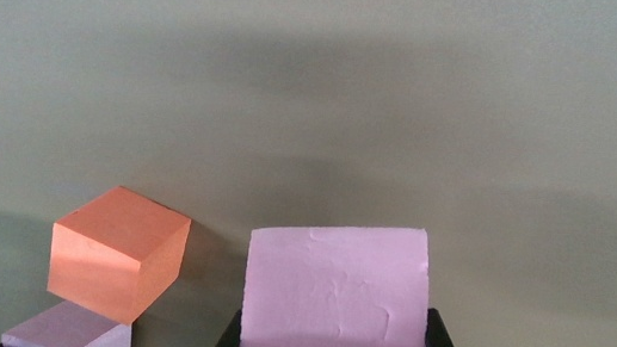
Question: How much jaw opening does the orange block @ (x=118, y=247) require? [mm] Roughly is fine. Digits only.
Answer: 91

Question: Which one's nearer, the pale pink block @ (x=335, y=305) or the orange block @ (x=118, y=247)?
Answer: pale pink block

